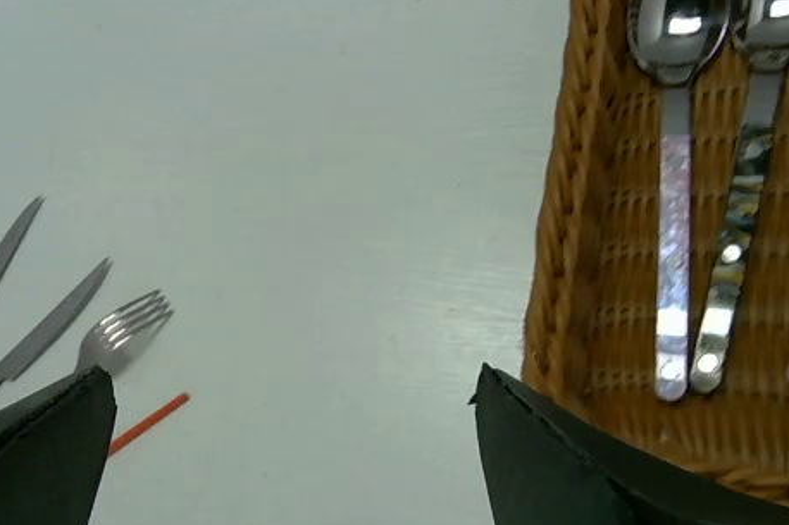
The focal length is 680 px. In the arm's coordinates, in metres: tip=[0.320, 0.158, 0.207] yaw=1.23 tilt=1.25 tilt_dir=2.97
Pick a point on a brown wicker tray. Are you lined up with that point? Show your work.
Brown wicker tray: at (788, 407)
Going straight down, the gripper lands at: (496, 465)
Gap right in the image ≈ 0.118 m
Gap up in the image ≈ 0.017 m
Image right, in the arm's axes = (cos(yaw), sin(yaw)) = (cos(1.23), sin(1.23)) = (0.334, 0.942)
Image up, in the arm's axes = (-sin(yaw), cos(yaw)) = (-0.942, 0.334)
Move = gap right × image right + gap up × image up = 0.118 × (0.334, 0.942) + 0.017 × (-0.942, 0.334) = (0.023, 0.117) m
New position = tip + move = (0.320, 0.158) + (0.023, 0.117) = (0.343, 0.275) m
Distance to move = √(0.023² + 0.117²) = 0.119 m
Lined up (within 0.02 m)? 0.119 ≥ 0.02, so no
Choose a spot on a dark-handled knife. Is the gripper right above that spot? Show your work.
Dark-handled knife: at (30, 350)
Going straight down, the gripper lands at: (496, 465)
Gap right in the image ≈ -0.312 m
Gap up in the image ≈ 0.090 m
Image right, in the arm's axes = (cos(yaw), sin(yaw)) = (cos(1.23), sin(1.23)) = (0.334, 0.942)
Image up, in the arm's axes = (-sin(yaw), cos(yaw)) = (-0.942, 0.334)
Move = gap right × image right + gap up × image up = -0.312 × (0.334, 0.942) + 0.090 × (-0.942, 0.334) = (-0.189, -0.264) m
New position = tip + move = (0.320, 0.158) + (-0.189, -0.264) = (0.131, -0.106) m
Distance to move = √((-0.189)² + (-0.264)²) = 0.325 m
Lined up (within 0.02 m)? 0.325 ≥ 0.02, so no
